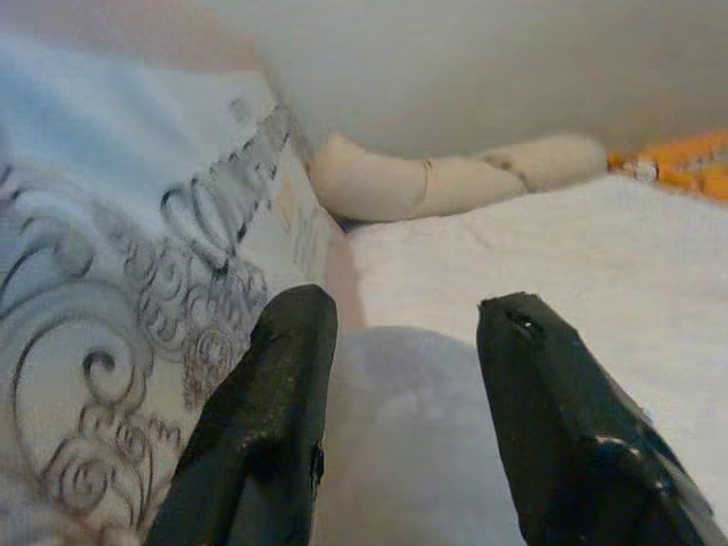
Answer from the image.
Question: From this vantage point, how far off is the cream bolster at pixel [446, 182] in cm?
Answer: 107.0 cm.

Question: Give the depth of the spot at pixel [689, 249] relative to the camera. I need it in cm.
Answer: 74.3 cm.

Question: How far are the cream bolster at pixel [446, 182] and the spot at pixel [250, 251] from each other in cm?
Answer: 78.5 cm.

Question: What depth would a depth sensor at the camera report for the spot at pixel [154, 165] in cm?
Answer: 25.3 cm.

